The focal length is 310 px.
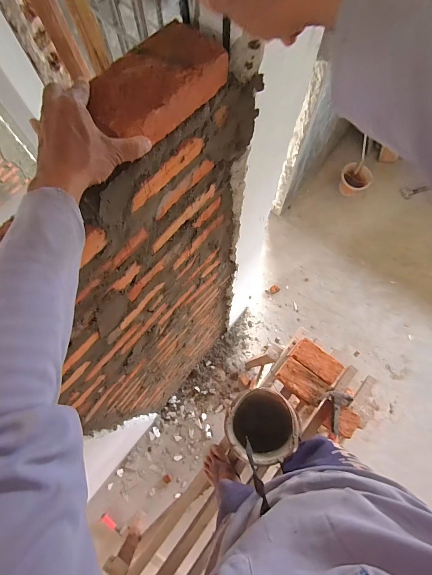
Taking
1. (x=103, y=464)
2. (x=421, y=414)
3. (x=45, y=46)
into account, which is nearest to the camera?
(x=45, y=46)

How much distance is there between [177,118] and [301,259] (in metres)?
1.96

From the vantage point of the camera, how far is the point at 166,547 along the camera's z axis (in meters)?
1.38

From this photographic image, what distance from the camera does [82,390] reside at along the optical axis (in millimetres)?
705

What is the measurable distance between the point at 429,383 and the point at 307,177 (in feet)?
5.30

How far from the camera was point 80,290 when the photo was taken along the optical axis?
463 mm

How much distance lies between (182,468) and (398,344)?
5.288ft

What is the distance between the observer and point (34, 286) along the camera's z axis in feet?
0.80

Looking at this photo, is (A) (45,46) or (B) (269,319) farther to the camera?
(B) (269,319)

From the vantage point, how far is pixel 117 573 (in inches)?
42.61

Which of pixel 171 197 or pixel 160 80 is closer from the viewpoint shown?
pixel 160 80

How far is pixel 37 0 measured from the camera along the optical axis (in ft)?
2.63

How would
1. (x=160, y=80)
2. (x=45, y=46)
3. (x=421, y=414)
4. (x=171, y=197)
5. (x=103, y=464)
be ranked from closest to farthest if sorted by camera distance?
(x=160, y=80) < (x=171, y=197) < (x=45, y=46) < (x=103, y=464) < (x=421, y=414)

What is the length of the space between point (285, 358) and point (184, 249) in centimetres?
77.4

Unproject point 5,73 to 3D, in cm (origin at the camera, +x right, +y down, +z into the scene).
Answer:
(-79.9, -81.2, 115.7)

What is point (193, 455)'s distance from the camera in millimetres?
1858

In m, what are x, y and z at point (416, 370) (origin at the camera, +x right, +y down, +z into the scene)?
(1.326, 0.548, 2.014)

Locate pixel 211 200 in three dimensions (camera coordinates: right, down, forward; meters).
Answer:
(-0.010, -0.182, 0.637)

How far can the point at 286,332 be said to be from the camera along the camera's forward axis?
84.09 inches

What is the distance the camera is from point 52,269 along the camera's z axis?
0.26 meters

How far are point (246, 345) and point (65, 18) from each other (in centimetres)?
182.6

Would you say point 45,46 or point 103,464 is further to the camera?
point 103,464

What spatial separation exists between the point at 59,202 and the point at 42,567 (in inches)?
10.21
